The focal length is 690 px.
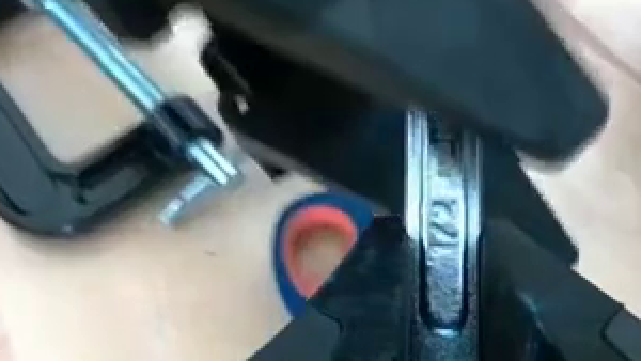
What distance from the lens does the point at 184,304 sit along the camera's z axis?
0.25 meters

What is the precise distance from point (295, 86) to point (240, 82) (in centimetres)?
1.6

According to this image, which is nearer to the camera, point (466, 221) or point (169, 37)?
point (466, 221)

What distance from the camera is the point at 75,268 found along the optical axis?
0.26 m

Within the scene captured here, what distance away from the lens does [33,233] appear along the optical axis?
26.5cm

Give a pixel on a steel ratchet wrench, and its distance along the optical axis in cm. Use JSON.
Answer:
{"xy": [436, 197], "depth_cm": 9.6}

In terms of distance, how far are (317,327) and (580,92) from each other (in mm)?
45

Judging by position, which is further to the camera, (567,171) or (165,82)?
(165,82)

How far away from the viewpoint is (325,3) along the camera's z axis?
0.285 feet

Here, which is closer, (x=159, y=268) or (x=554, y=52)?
(x=554, y=52)

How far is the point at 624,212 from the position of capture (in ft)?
0.84

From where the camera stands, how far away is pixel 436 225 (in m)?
0.10

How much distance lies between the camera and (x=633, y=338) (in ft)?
0.22

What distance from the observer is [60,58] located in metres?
0.31

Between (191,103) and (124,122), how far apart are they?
0.03 m

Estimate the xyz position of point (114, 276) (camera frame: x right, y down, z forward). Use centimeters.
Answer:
(-7.2, 3.3, 25.4)

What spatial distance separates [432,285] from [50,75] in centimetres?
25.7

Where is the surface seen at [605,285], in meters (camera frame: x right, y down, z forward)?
(0.102, 0.037, 0.241)
